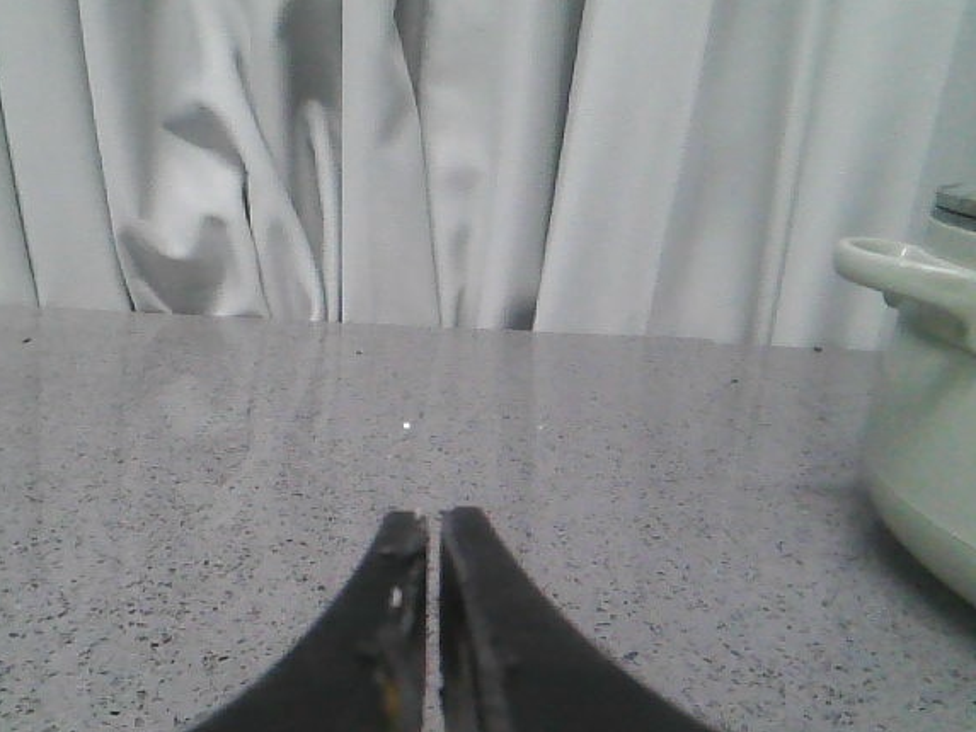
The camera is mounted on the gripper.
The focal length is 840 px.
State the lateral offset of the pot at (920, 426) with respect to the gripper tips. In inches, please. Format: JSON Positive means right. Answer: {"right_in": 6.9}
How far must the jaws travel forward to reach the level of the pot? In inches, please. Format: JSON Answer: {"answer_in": 6.8}
